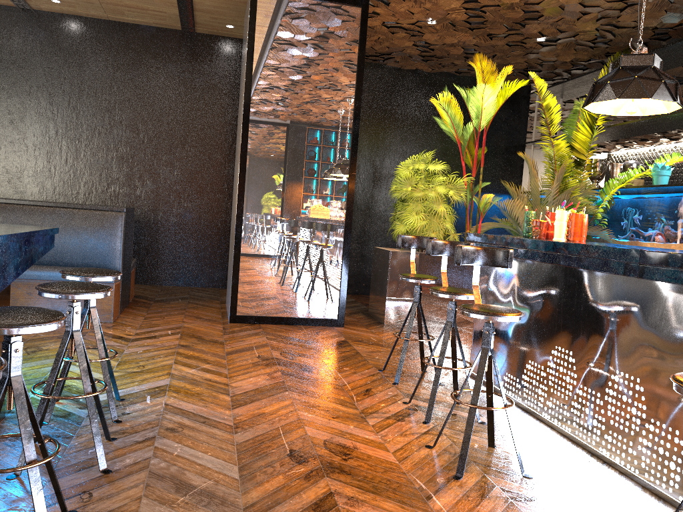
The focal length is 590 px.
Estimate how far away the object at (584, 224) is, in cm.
420.2
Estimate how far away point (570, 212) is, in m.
4.265
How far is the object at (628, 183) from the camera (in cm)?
774.6
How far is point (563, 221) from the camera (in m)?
3.972
